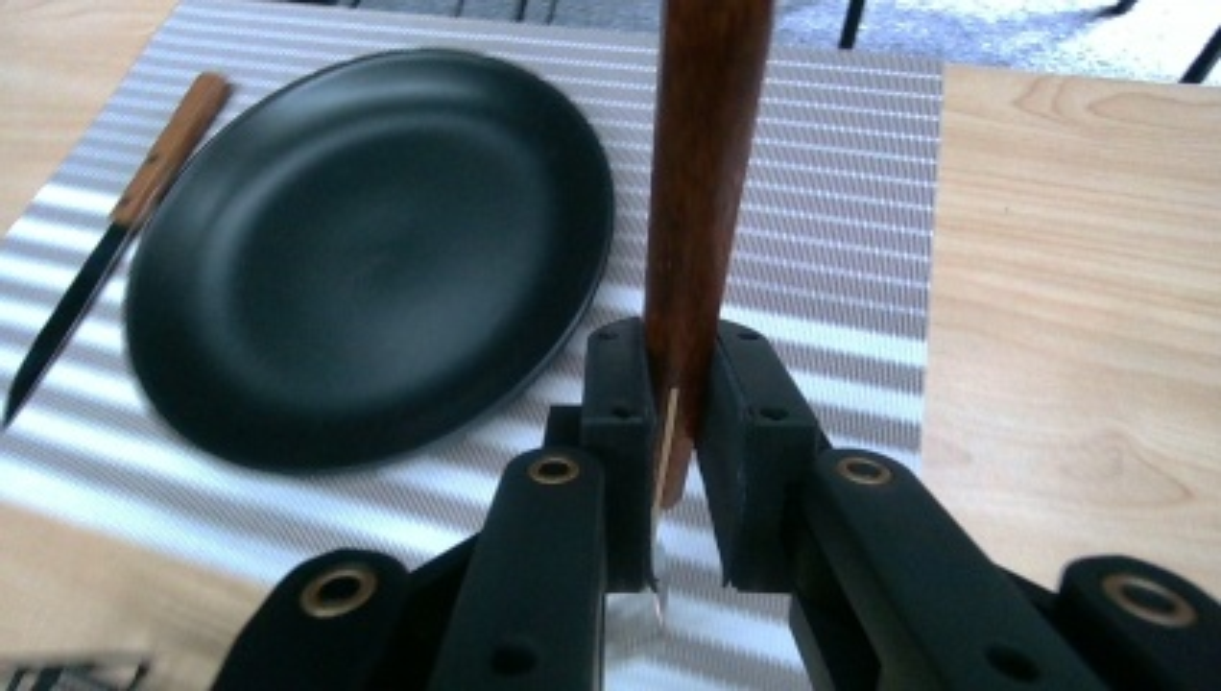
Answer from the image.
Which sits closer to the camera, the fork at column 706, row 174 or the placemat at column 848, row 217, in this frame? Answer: the fork
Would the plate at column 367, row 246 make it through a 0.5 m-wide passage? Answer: yes
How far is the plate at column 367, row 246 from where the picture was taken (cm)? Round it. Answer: 29 cm
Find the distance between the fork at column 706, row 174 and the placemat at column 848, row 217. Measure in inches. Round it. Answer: 9 in
